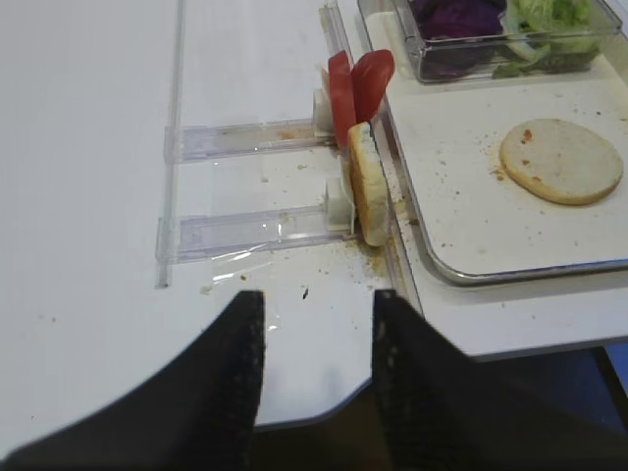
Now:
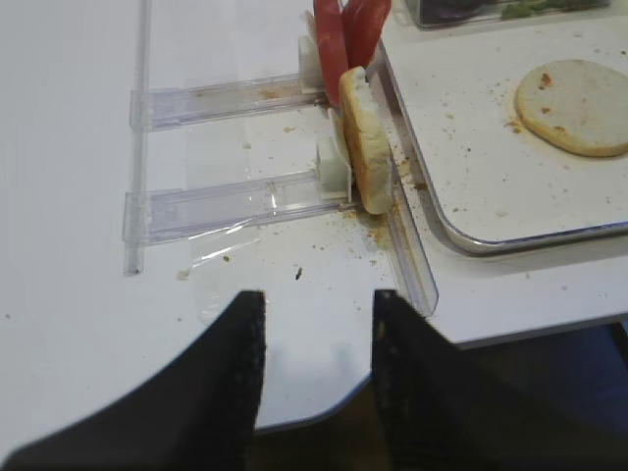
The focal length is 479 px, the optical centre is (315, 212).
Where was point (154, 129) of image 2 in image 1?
[184, 161]
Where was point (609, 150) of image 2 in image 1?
[579, 200]
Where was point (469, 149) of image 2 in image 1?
[458, 192]
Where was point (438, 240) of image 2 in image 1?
[426, 270]
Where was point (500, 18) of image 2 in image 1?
[492, 77]
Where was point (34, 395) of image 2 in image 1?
[75, 388]
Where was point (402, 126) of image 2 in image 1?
[400, 168]
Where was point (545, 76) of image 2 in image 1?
[527, 131]
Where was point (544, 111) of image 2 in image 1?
[524, 163]
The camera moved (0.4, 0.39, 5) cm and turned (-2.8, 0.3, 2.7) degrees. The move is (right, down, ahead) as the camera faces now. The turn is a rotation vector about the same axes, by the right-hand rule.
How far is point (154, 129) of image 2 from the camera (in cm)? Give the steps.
In image 1: (184, 161)
Lens distortion: small
With the camera's turn undone = (184, 161) rotated by (2.8, -0.3, -2.7) degrees = (178, 143)
Parallax in x = 178 - 154 = 24 px
Pixels from centre = 178 - 315 = -137 px
Depth = (focal length * move right - pixels from centre * move ahead) / parallax = (479 * 0.4 - (-137) * 5) / 24 = (191.6 - (-685)) / 24 = 876.6 / 24 = 36.5 cm
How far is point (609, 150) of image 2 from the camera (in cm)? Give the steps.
In image 1: (579, 200)
Lens distortion: small
With the camera's turn undone = (579, 200) rotated by (2.8, -0.3, -2.7) degrees = (575, 164)
Parallax in x = 575 - 609 = -34 px
Pixels from centre = 575 - 315 = 260 px
Depth = (focal length * move right - pixels from centre * move ahead) / parallax = (479 * 0.4 - 260 * 5) / (-34) = (191.6 - 1300) / (-34) = -1108.4 / (-34) = 32.6 cm
